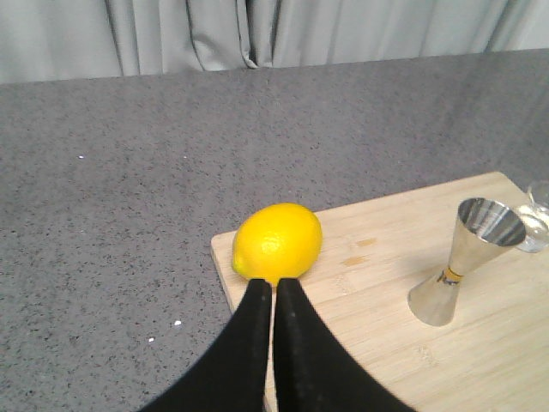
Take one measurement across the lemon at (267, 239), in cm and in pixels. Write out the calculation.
Actual size: about 7.1 cm
Opposite edges: (237, 231), (319, 253)
Size in pixels = sqrt((319 - 237)^2 + (253 - 231)^2) = 85 px
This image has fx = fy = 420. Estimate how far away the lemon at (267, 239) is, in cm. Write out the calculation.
Distance = focal length * actual size / size in pixels = 420 * 7.1 / 85 = 35.1 cm
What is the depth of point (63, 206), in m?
0.437
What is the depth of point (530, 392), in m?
0.333
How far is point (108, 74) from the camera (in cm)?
61.5
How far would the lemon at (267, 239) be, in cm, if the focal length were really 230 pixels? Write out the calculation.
Distance = focal length * actual size / size in pixels = 230 * 7.1 / 85 = 19.2 cm
